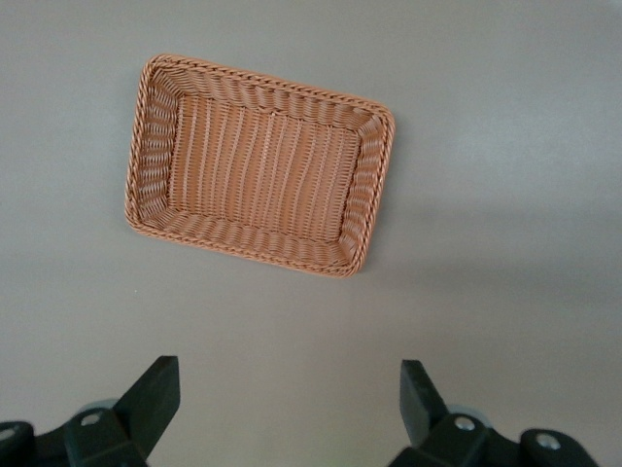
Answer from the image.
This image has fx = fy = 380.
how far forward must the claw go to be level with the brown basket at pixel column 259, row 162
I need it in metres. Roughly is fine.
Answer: 0.41
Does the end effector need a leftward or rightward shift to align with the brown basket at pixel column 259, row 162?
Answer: left
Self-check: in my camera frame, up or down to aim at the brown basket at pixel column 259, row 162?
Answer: up
